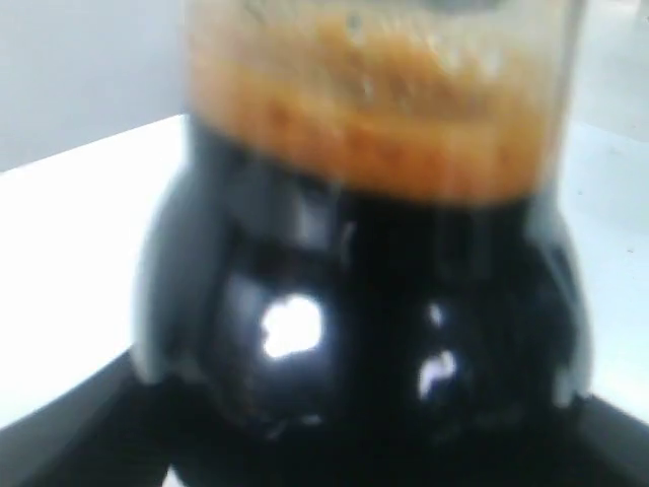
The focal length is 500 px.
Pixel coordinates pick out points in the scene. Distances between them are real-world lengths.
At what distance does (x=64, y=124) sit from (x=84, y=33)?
0.133 meters

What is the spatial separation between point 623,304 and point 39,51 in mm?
732

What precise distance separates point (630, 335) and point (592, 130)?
31.3 centimetres

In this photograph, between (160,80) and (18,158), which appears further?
(160,80)

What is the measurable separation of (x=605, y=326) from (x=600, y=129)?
1.049ft

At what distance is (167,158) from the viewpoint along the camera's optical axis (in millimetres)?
438

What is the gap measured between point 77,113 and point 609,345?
74.2cm

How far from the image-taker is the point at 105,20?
72.9 cm

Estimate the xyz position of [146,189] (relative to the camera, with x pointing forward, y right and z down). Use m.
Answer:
(0.399, -0.140, -0.025)

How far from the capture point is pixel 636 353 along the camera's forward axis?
28.4 cm

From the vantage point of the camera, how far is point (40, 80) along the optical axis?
695 millimetres

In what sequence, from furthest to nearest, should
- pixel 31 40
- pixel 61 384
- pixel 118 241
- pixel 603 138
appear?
pixel 31 40 → pixel 603 138 → pixel 118 241 → pixel 61 384

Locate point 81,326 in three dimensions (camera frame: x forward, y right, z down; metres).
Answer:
(0.284, -0.136, 0.059)

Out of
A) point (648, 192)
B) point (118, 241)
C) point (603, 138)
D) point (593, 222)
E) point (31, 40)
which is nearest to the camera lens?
point (118, 241)

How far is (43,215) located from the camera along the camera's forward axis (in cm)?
36.4

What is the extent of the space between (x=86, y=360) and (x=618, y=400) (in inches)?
10.85

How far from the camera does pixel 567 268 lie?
0.343 m

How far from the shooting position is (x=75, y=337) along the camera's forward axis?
0.912ft

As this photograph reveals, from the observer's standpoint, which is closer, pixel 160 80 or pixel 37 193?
pixel 37 193

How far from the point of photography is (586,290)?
0.325 meters

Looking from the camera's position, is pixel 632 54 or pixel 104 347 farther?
pixel 632 54

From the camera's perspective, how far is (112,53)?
75.5 centimetres

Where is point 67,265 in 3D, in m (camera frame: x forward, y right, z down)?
(0.323, -0.164, 0.028)
